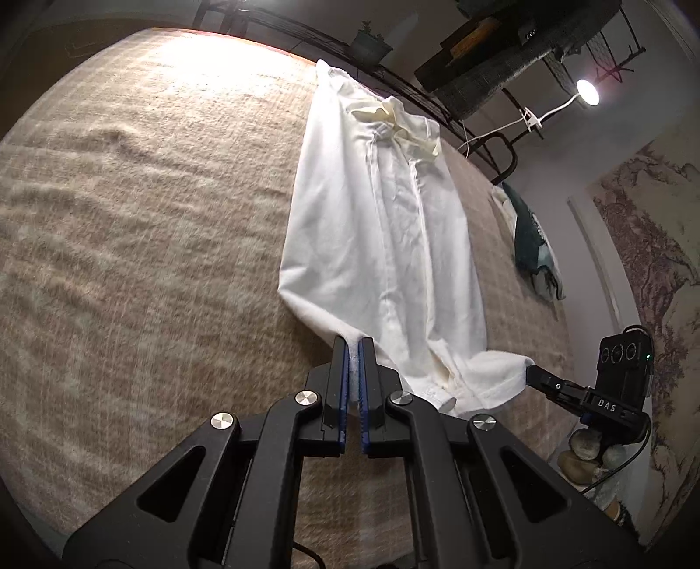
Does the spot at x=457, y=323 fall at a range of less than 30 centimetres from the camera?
Yes.
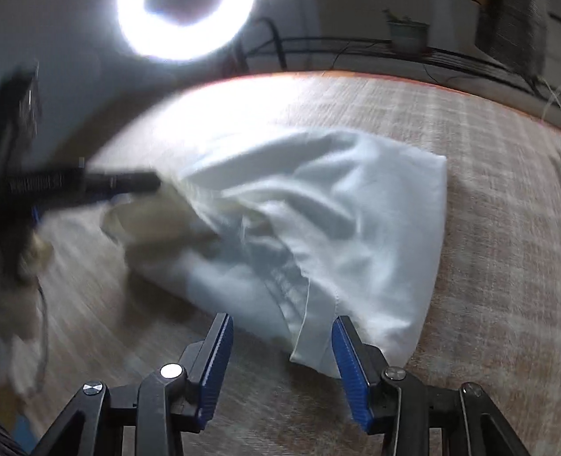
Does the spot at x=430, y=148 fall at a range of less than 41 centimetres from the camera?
Yes.
